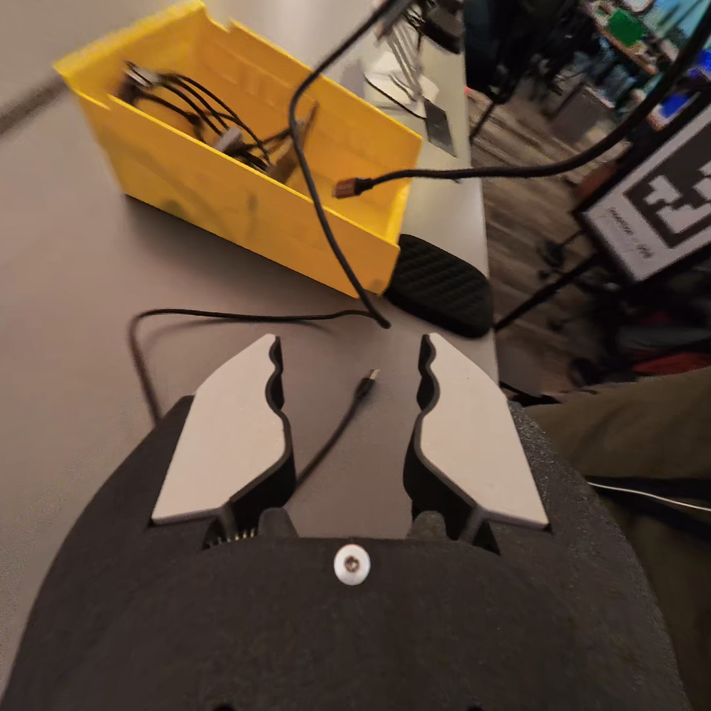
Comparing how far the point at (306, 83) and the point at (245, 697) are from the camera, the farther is the point at (306, 83).
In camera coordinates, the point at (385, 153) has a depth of 392 mm.
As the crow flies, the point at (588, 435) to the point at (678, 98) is 3391 mm.
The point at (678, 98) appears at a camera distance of 2176 mm.
